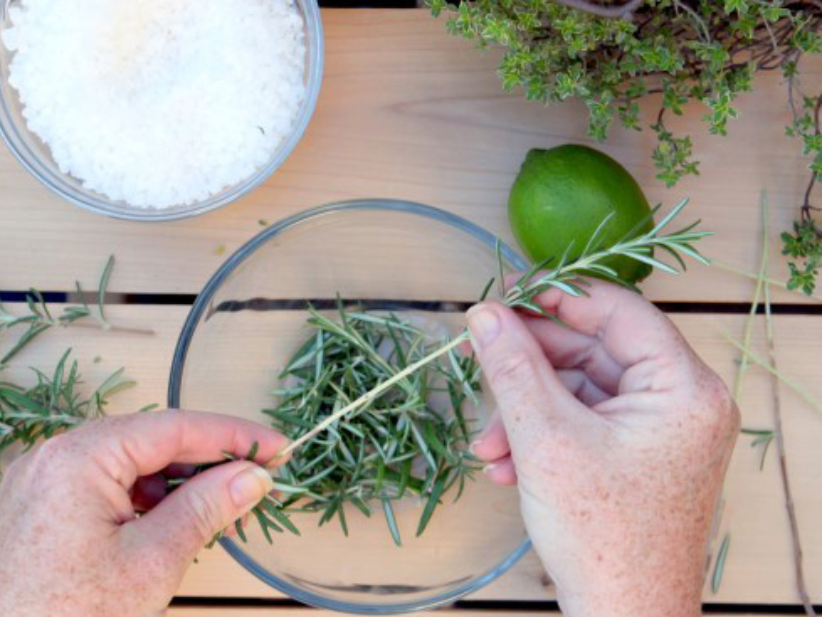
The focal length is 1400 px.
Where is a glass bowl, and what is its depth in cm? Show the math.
Position in the image: (276, 328)
Edges: (313, 210), (397, 611)
Size in the image = √((397 - 313)² + (611 - 210)²) = 410 px
Actual size ≈ 17.1 cm
Distance = focal length × actual size / size in the image = 1400 × 17.1 / 410 = 58.4 cm
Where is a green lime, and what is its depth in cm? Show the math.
Position in the image: (577, 205)
Edges: (515, 182), (648, 231)
Size in the image = √((648 - 515)² + (231 - 182)²) = 142 px
Actual size ≈ 5.5 cm
Distance = focal length × actual size / size in the image = 1400 × 5.5 / 142 = 54.2 cm
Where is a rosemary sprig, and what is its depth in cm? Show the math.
Position in the image: (404, 382)
Edges: (279, 483), (686, 200)
Size in the image = √((686 - 279)² + (483 - 200)²) = 496 px
Actual size ≈ 19.4 cm
Distance = focal length × actual size / size in the image = 1400 × 19.4 / 496 = 54.8 cm
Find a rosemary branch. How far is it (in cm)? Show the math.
Position in the image: (540, 284)
Edges: (268, 463), (695, 224)
Size in the image = √((695 - 268)² + (463 - 224)²) = 489 px
Actual size ≈ 17.7 cm
Distance = focal length × actual size / size in the image = 1400 × 17.7 / 489 = 50.7 cm
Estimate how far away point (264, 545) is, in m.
0.58
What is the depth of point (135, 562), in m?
0.48
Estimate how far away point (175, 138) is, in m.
0.57
